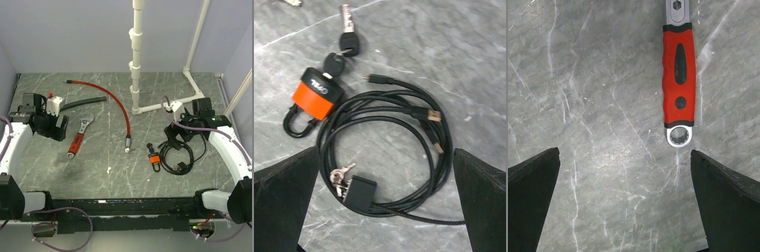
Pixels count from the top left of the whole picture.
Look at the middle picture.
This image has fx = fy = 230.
Prompt: Euclidean distance, fingertips → the small orange padlock at (318, 97)? I need it in inches.
Response: Approx. 5.1 inches.

Prompt: How far are the tips of the gripper jaws from the black block at (359, 192)? I need it in inches.
Response: Approx. 5.3 inches.

